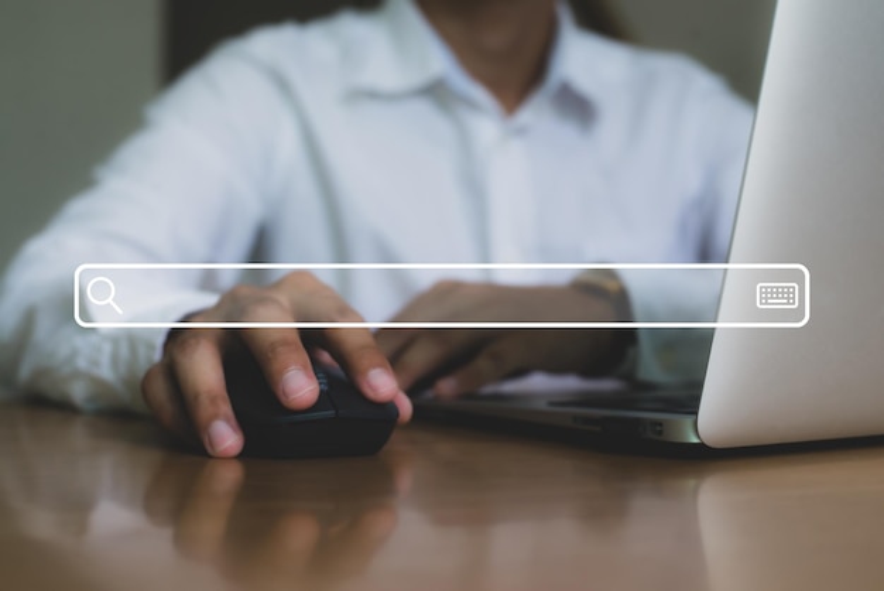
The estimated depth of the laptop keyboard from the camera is 71 cm.
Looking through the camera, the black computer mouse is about 60 cm away.
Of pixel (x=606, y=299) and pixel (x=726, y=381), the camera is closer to pixel (x=726, y=381).
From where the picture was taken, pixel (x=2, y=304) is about 90 cm away.
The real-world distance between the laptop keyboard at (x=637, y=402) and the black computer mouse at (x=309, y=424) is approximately 19 cm.
